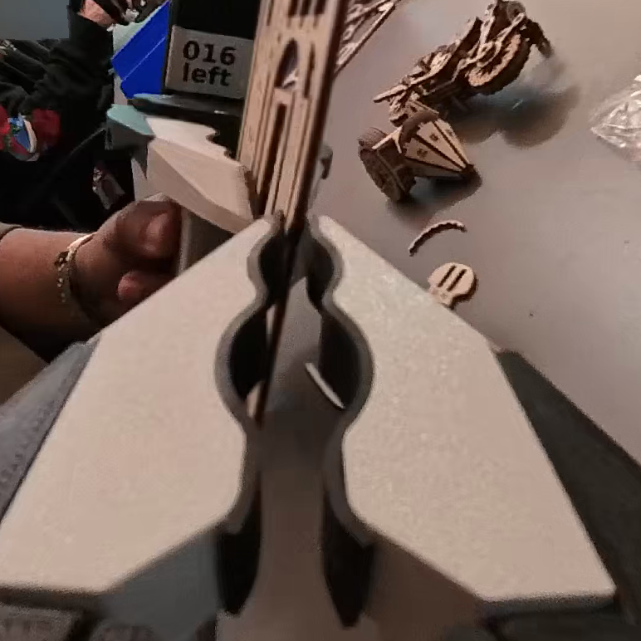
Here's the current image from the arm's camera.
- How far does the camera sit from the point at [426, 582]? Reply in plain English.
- About 6.9 cm from the camera.
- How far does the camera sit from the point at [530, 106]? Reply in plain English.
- About 35.9 cm from the camera.
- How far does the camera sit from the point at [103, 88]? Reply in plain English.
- About 130.1 cm from the camera.
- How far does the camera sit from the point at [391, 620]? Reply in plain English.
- About 7.6 cm from the camera.
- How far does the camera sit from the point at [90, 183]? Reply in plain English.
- About 127.3 cm from the camera.
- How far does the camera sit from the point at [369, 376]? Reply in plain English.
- About 9.1 cm from the camera.
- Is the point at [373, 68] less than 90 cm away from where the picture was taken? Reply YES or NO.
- YES
